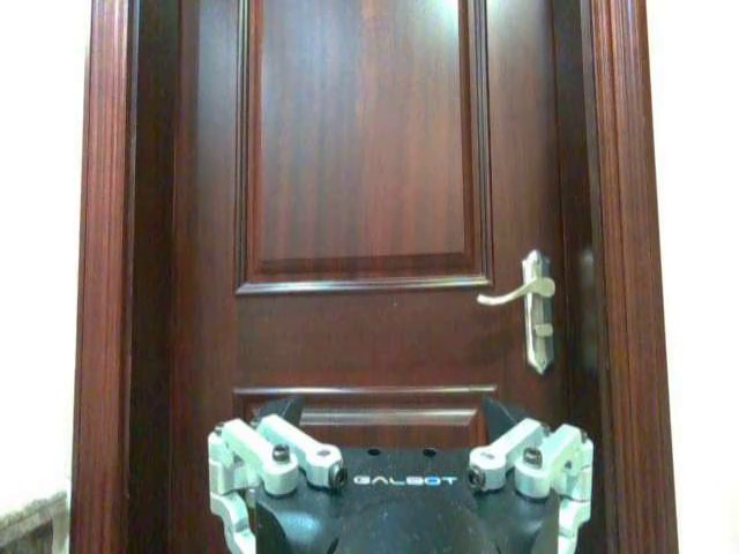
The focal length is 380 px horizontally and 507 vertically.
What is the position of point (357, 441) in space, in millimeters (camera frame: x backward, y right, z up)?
(-633, -31, -202)

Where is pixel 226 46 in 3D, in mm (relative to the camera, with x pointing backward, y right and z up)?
(-687, -275, 327)

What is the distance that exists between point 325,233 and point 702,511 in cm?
62.0

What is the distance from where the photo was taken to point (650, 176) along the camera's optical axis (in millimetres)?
501

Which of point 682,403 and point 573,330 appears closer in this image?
point 682,403

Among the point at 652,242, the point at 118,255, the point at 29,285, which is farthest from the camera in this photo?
the point at 29,285

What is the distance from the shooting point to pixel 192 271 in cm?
66.9

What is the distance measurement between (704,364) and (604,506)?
0.648ft

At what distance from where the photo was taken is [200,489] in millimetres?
649

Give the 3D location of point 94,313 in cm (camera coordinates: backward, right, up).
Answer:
(-55.7, -42.3, -3.5)

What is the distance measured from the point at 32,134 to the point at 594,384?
3.230 feet

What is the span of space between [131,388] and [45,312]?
0.762ft

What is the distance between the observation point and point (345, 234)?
652mm

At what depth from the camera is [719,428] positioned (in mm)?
498

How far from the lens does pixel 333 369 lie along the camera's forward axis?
25.30 inches

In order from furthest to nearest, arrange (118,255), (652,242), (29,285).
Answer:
(29,285) → (118,255) → (652,242)

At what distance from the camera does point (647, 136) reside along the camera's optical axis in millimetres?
504

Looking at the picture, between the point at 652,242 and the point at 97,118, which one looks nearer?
the point at 652,242

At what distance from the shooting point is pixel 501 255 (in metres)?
0.628

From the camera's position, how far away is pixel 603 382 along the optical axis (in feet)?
1.687

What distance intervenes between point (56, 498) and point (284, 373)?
0.336m

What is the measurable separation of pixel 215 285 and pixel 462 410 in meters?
0.459

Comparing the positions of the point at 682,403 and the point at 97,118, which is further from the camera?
the point at 97,118
